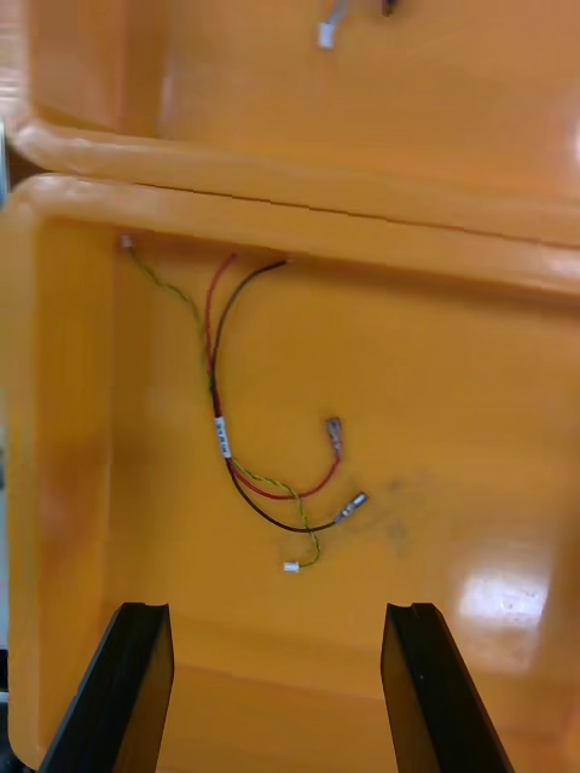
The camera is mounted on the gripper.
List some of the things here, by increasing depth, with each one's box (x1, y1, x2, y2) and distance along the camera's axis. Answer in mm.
- orange plastic bin: [10, 0, 580, 238], 209 mm
- orange plastic bin: [0, 175, 580, 773], 240 mm
- wire harness: [120, 234, 369, 574], 266 mm

